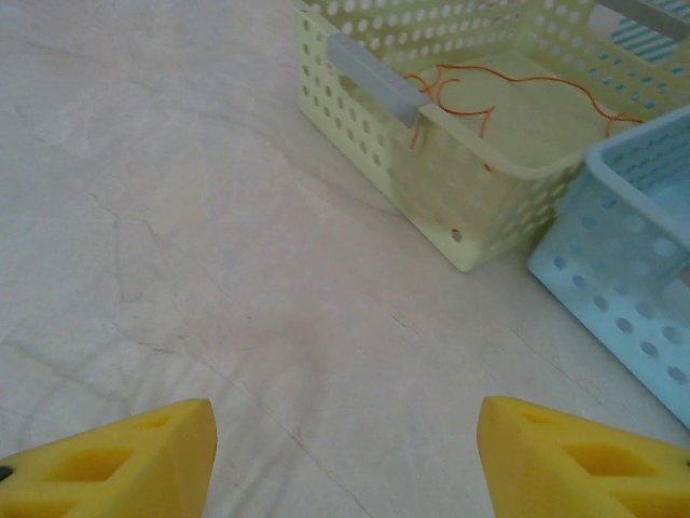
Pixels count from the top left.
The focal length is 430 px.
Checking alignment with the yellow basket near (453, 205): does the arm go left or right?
Right
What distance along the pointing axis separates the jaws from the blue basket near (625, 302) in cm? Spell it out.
Eleven centimetres
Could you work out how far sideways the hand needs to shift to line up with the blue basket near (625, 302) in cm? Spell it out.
Right: fourteen centimetres
